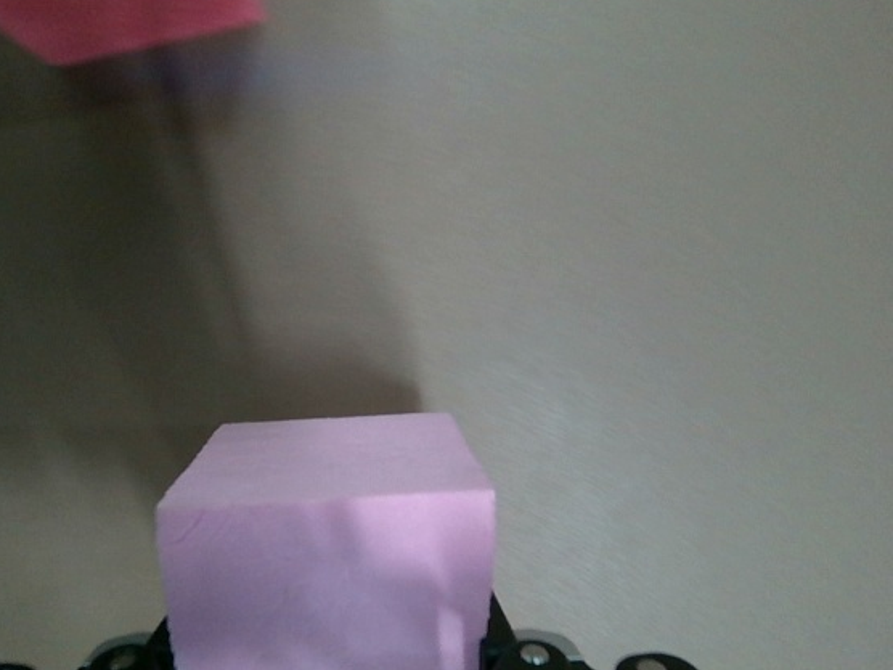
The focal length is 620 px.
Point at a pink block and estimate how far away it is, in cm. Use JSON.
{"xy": [326, 545], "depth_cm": 10.9}
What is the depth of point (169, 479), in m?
0.183
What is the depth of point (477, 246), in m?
0.181
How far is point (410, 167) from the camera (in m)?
0.177
